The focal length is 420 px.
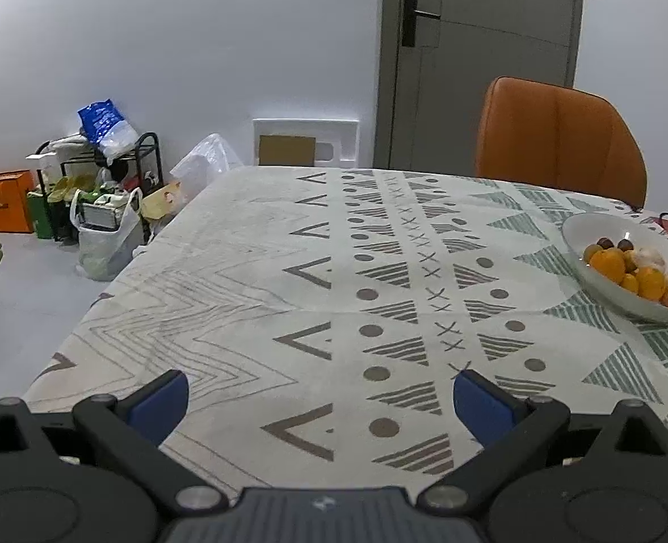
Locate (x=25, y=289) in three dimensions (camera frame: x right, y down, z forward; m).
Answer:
(-1.398, 0.078, 1.546)

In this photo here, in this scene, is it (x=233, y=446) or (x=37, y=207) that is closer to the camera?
(x=233, y=446)

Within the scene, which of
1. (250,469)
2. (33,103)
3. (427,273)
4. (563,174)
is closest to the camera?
(250,469)

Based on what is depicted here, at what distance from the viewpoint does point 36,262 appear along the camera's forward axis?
5.662 ft

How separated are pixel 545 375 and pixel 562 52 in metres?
1.825

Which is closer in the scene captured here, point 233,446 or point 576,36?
point 233,446

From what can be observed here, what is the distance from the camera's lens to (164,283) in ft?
1.191

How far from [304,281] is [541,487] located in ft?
1.053

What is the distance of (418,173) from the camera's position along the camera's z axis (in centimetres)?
63.3

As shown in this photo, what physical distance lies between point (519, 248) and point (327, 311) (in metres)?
0.241

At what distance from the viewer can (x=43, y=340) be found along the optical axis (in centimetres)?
130.3

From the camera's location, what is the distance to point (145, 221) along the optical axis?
169.6cm

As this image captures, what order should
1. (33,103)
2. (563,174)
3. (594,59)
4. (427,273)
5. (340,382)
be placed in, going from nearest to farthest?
1. (340,382)
2. (427,273)
3. (563,174)
4. (594,59)
5. (33,103)

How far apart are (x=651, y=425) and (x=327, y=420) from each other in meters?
0.202

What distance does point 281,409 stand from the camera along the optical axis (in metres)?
0.254

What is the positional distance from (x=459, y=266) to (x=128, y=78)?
6.193 feet

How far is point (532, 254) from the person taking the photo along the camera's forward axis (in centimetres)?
43.1

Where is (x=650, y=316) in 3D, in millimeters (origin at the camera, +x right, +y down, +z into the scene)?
(304, 43, 319)

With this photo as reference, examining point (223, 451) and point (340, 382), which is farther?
point (340, 382)

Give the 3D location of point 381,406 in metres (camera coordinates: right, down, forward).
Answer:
(0.031, 0.087, 0.262)

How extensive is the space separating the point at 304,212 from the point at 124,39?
172.9 centimetres

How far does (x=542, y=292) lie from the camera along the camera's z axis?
374 mm

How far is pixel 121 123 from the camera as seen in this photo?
168.7 centimetres
